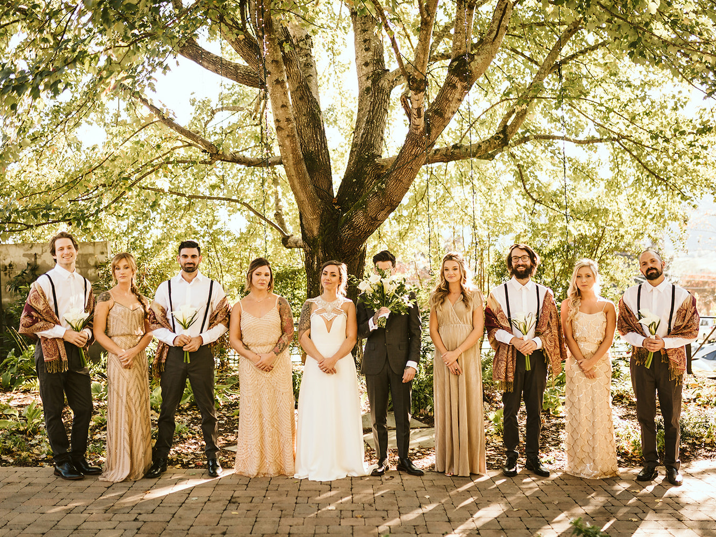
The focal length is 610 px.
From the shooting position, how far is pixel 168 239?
11.3 meters

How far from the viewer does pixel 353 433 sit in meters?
5.75

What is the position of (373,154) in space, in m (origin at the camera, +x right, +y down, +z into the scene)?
(0.22, -1.66, 8.94)

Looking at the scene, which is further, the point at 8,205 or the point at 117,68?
the point at 8,205

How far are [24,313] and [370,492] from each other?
11.6 feet

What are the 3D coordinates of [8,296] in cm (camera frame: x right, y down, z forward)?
(-625, 49, 1087)

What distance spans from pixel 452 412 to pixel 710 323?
2690 cm

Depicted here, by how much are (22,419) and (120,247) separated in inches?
164

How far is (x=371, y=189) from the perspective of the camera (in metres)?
7.79

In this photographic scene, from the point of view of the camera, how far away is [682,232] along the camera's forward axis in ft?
34.1

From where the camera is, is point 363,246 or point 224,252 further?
point 224,252

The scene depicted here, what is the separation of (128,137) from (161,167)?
93cm

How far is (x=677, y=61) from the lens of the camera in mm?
6079

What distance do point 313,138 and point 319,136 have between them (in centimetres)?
10

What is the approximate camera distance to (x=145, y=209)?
914cm

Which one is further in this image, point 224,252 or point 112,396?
point 224,252

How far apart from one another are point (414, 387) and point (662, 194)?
16.2 ft

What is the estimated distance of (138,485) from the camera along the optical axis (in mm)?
5465

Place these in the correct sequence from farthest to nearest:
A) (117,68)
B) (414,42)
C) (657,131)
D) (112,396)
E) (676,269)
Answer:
(676,269), (414,42), (657,131), (112,396), (117,68)

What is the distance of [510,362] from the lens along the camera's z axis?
5.80m

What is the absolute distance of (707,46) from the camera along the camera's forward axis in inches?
235

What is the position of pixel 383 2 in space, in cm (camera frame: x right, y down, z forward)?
(32, -327, 752)

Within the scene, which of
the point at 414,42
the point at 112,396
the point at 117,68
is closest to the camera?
the point at 117,68
